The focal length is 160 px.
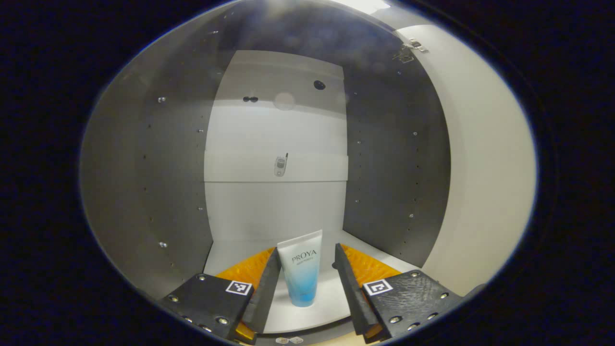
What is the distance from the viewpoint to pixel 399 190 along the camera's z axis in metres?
0.260

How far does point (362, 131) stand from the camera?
0.362 m

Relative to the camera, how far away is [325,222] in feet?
1.324

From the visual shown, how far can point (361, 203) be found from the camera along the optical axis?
1.183ft

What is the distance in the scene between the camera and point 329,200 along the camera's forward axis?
0.404m

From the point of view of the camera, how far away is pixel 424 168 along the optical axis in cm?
20.9

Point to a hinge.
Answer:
[405, 50]

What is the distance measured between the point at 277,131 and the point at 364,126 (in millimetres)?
219

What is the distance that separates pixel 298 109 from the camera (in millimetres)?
370

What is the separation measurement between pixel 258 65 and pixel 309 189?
43.7 centimetres

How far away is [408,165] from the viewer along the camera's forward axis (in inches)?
9.49

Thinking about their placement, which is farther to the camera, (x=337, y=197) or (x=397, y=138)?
(x=337, y=197)

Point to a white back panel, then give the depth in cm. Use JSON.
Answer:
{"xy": [278, 144], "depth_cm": 34.9}

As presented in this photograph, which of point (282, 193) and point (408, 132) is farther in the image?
point (282, 193)

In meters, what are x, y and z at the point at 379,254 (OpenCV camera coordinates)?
(0.158, 0.196, 0.265)

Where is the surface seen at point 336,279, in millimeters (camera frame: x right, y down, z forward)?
(50, 199, 200)

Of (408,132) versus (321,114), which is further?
(321,114)

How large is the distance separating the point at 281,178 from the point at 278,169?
2.2cm

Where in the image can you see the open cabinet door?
(485, 168)

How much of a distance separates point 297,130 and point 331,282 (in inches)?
14.81
